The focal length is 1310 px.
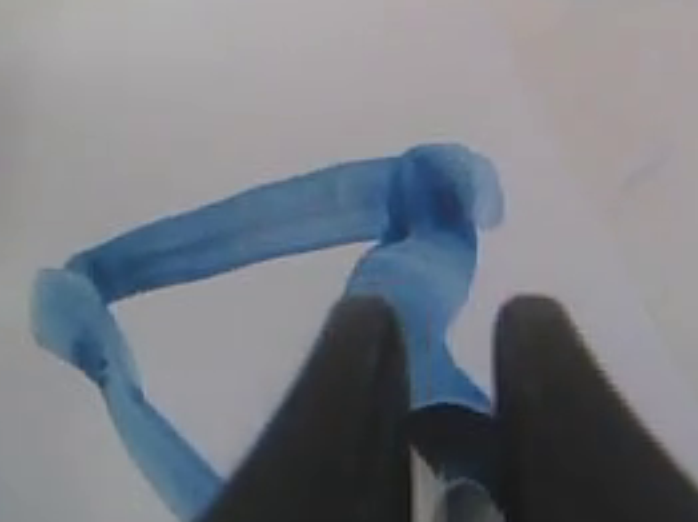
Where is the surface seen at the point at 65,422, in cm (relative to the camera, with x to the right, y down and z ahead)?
(-7.7, 4.3, 37.6)

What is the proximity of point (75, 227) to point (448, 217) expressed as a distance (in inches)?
4.50

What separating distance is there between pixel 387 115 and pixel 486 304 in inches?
2.78

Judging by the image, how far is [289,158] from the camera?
39.7 cm

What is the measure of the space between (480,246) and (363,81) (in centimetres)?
7.0

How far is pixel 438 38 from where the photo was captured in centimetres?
40.5

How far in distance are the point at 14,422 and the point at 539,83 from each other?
6.95 inches

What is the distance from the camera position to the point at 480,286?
363 millimetres

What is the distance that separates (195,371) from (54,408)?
40 millimetres

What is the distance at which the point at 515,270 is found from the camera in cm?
36.3

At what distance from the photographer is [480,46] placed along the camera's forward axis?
0.399 metres

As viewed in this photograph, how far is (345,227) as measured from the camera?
0.381 m

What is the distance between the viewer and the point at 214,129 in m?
0.410

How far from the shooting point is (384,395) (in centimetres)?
10.3

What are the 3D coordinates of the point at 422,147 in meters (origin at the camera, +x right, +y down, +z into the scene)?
(0.022, -0.033, 0.388)

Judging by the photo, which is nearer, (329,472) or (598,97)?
(329,472)

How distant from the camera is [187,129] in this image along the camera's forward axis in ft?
1.352

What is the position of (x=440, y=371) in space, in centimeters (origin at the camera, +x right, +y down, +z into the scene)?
(2.4, 2.9, 35.5)
